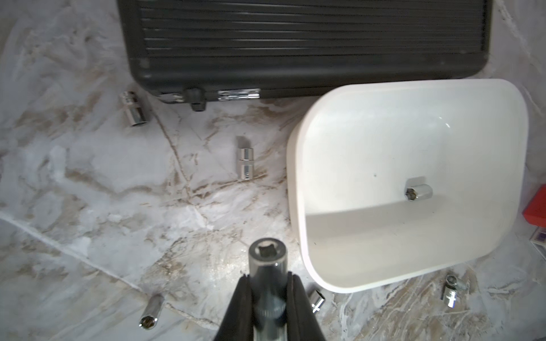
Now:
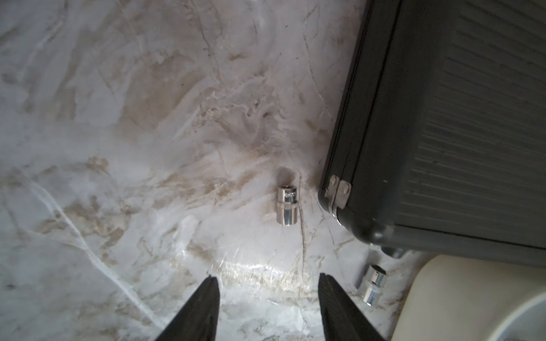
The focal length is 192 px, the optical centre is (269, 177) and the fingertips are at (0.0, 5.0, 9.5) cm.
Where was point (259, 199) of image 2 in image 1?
[114, 115]
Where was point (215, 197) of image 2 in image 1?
[71, 123]
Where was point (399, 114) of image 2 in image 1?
out of view
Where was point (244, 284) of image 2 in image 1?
[133, 196]
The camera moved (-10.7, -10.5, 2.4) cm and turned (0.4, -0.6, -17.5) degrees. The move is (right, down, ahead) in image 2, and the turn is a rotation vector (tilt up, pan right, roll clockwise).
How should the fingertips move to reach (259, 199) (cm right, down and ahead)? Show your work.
In image 1: (114, 115)
Lens distortion: small
Corrected for the turn = (114, 115) rotated by (-0.4, 0.6, 17.5) degrees = (143, 74)
Disparity in y = 74 - 199 = -125 px
Pixels from centre = 74 - 177 = -103 px
Depth = (focal length × move down - pixels from centre × move ahead) / disparity = (192 × (-10.5) - (-103) × 2.4) / (-125) = (-2016 - (-247.2)) / (-125) = -1768.8 / (-125) = 14.2 cm
Right of the camera = (x - centre x) × depth / focal length = (259 - 269) × 14.2 / 192 = -0.7 cm
Down from the camera = (y - centre y) × depth / focal length = (199 - 177) × 14.2 / 192 = 1.6 cm
Offset = (right, down, depth) - fingertips = (-0.7, 1.6, 14.2) - (0.0, 5.0, 9.5) = (-0.7, -3.4, 4.7) cm
Would closing now pinch that exact spot? no
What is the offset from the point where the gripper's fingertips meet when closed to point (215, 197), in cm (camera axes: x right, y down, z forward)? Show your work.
In image 1: (71, 123)
Lens distortion: small
Corrected for the turn = (71, 123) rotated by (-0.4, 0.6, 17.5) degrees = (100, 69)
Disparity in y = 69 - 197 = -128 px
Pixels from centre = 69 - 177 = -108 px
Depth = (focal length × move down - pixels from centre × move ahead) / disparity = (192 × (-10.5) - (-108) × 2.4) / (-128) = (-2016 - (-259.2)) / (-128) = -1756.8 / (-128) = 13.7 cm
Right of the camera = (x - centre x) × depth / focal length = (215 - 269) × 13.7 / 192 = -3.9 cm
Down from the camera = (y - centre y) × depth / focal length = (197 - 177) × 13.7 / 192 = 1.4 cm
Offset = (right, down, depth) - fingertips = (-3.9, 1.4, 13.7) - (0.0, 5.0, 9.5) = (-3.9, -3.6, 4.2) cm
Would closing now pinch that exact spot? no
